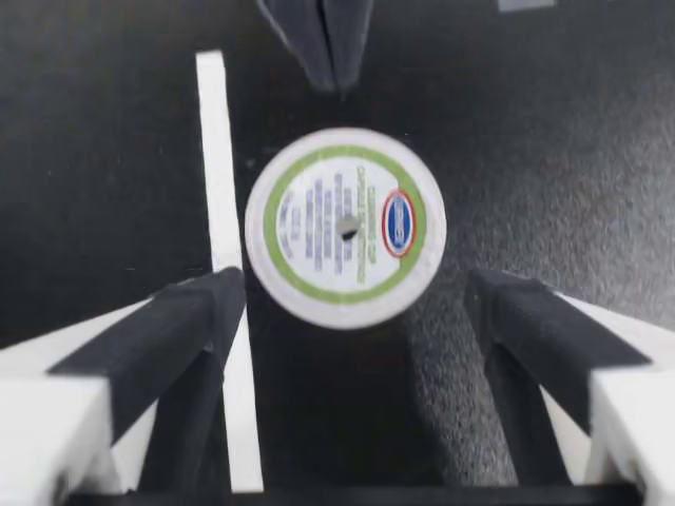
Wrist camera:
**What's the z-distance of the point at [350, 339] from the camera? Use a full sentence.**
The point at [350, 339] appears at a camera distance of 19.9 centimetres.

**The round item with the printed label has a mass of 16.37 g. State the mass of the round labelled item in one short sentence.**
The round labelled item has a mass of 16.37 g.

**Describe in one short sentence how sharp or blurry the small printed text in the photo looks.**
The small printed text is blurry and mostly hard to read.

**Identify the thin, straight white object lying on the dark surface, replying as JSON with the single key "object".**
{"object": "white strip"}

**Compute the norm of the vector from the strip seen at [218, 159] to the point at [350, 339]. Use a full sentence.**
The real-world distance between the strip seen at [218, 159] and the point at [350, 339] is approximately 7.0 centimetres.

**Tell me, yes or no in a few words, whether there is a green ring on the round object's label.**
Yes, there's a green ring.

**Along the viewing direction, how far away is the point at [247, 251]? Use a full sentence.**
The camera sees the point at [247, 251] at a depth of 20.3 centimetres.

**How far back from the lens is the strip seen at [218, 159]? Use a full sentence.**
From the viewpoint of this photo, the strip seen at [218, 159] is 21.2 centimetres away.

